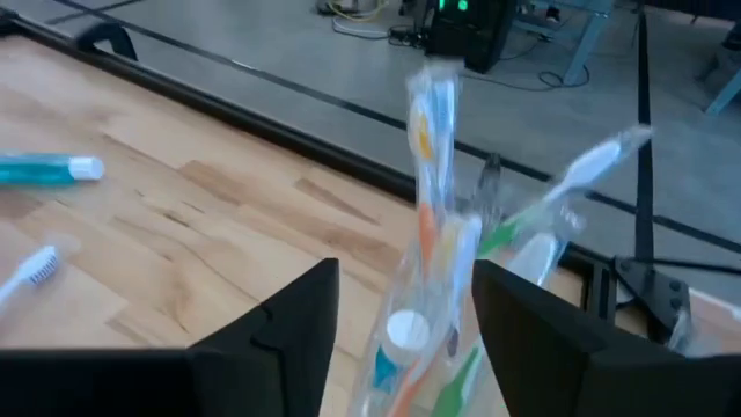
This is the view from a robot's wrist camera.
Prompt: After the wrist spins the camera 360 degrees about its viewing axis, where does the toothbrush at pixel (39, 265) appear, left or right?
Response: left

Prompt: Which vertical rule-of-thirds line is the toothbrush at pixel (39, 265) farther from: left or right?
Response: right

